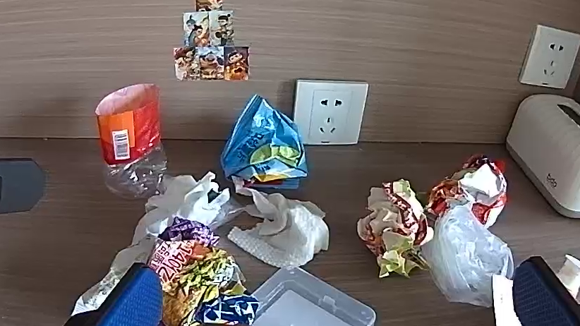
Input: Moving at the same steady speed straight from the camera, which could the gripper reach last, the white toaster or the colourful snack wrapper?
Output: the white toaster
Input: If this shot were printed on clear film and looked at from the back, would the colourful snack wrapper appear on the left or right of the white toaster?
Output: right
Input: To get the white toaster sliding toward the orange-labelled bottle at (126,136), which side of it do I hit, left or right, camera view?
Output: right
Input: Would the colourful snack wrapper need a longer hook than the white toaster to pull it in to the camera?
Output: no
Input: Relative to the colourful snack wrapper, is the camera's pointing error a leftward one?
Output: no
